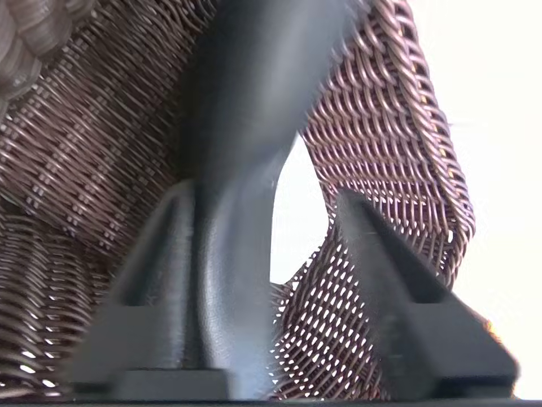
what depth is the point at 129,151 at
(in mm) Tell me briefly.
It's roughly 188 millimeters from the lens.
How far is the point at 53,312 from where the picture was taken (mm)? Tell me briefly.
125 millimeters.
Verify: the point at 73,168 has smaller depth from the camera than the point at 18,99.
No.
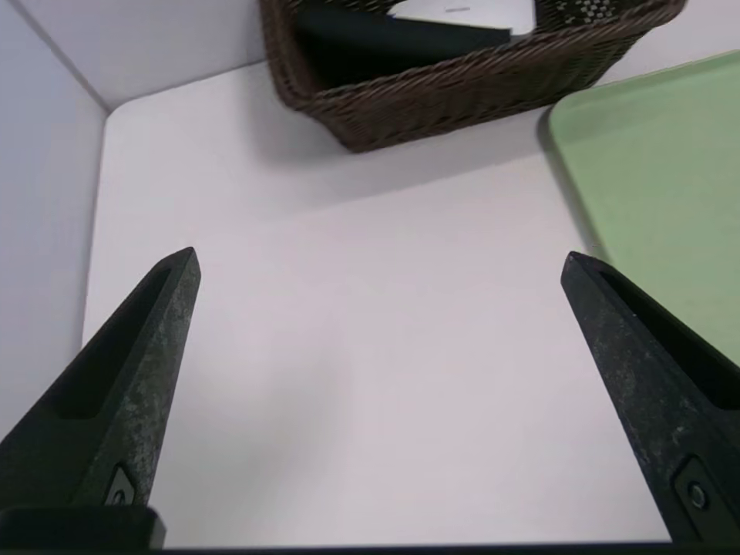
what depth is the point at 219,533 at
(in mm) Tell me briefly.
It's roughly 329 millimeters from the lens.
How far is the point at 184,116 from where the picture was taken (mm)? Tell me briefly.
525 millimeters.
